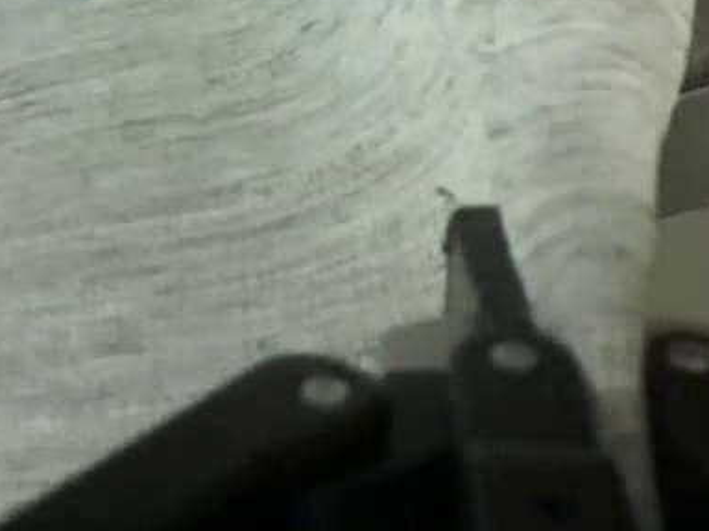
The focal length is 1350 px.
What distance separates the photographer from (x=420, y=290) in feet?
0.577

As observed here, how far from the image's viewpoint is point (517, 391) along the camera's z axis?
0.400 feet

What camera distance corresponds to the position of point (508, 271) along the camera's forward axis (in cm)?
14.6

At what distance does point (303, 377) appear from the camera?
0.122 m

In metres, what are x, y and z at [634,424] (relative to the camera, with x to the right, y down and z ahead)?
(0.024, 0.014, 0.123)

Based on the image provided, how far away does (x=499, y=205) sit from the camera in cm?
15.6

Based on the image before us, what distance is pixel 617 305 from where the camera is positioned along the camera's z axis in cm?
13.7

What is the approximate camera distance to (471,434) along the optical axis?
0.370ft

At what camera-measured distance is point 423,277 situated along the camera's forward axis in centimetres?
17.6

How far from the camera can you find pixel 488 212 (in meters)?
0.157
